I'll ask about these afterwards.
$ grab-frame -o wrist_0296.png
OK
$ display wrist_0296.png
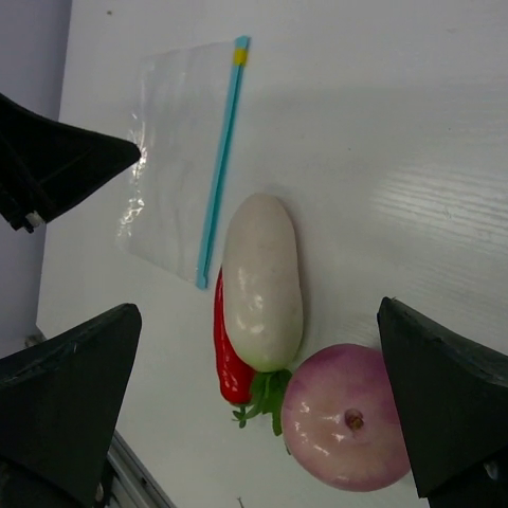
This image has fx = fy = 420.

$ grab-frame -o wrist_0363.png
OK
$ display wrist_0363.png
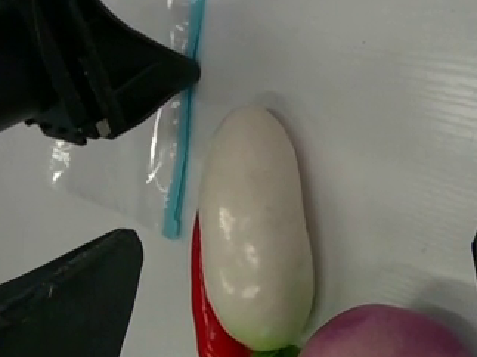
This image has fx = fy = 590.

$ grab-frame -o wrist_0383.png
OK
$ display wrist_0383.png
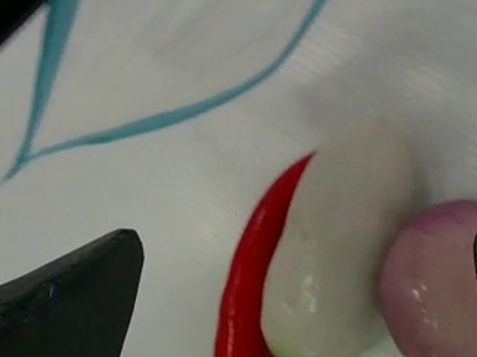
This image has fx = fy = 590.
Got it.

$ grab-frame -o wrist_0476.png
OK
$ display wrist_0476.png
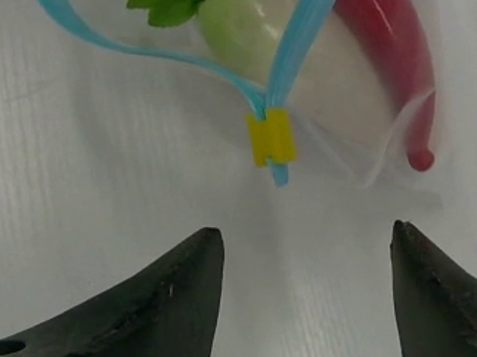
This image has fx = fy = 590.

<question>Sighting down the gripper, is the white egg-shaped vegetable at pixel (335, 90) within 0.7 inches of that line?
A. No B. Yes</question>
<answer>A</answer>
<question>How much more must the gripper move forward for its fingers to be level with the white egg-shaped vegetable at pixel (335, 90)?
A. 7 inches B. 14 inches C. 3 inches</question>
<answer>C</answer>
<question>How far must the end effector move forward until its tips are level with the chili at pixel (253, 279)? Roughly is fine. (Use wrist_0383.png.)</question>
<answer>3 inches.</answer>
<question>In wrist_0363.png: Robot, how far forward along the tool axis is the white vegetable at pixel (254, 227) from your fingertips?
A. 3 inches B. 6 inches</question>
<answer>A</answer>
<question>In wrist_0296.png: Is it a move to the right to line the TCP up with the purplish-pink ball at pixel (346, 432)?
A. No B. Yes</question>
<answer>B</answer>
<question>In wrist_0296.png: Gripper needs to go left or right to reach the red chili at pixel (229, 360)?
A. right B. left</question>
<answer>B</answer>
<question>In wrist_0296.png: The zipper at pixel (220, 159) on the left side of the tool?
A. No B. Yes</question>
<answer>B</answer>
